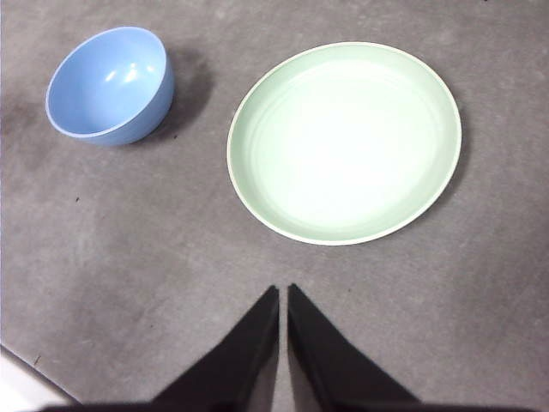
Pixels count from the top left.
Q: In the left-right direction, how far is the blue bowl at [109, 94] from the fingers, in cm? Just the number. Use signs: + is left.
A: 19.2
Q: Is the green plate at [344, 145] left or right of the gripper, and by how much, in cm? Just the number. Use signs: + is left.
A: -5.7
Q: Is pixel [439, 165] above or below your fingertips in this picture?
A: above
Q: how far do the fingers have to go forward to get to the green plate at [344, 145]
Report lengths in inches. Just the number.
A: 9.6
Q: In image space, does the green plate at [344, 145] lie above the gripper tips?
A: yes
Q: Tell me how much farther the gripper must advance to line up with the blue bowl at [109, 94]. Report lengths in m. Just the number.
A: 0.346
